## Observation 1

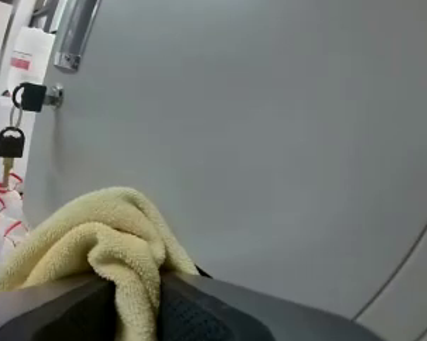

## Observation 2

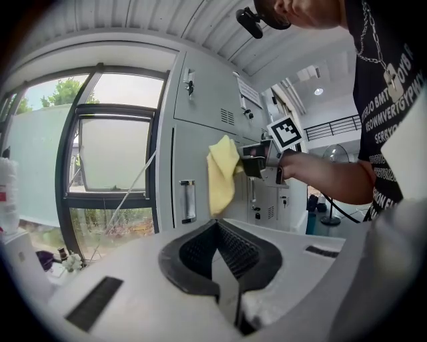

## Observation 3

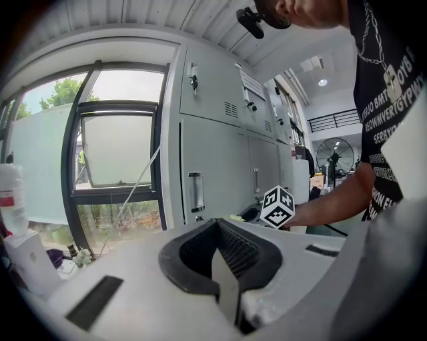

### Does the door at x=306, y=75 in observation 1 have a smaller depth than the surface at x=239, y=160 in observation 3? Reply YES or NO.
YES

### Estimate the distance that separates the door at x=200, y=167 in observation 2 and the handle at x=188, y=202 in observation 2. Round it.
4 inches

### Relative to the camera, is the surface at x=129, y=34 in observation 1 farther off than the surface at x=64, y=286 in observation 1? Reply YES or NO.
YES

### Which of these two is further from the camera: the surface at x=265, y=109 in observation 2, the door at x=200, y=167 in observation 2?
The surface at x=265, y=109 in observation 2

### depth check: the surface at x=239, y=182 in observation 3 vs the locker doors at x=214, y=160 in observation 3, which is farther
The surface at x=239, y=182 in observation 3

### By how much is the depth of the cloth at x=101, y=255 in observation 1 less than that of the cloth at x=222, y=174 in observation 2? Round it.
6 inches

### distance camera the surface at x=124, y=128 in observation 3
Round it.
30 inches

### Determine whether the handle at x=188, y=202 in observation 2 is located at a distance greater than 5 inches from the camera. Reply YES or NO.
YES

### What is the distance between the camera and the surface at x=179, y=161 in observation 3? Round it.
11 inches

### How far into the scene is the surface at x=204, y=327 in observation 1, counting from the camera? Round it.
3 inches

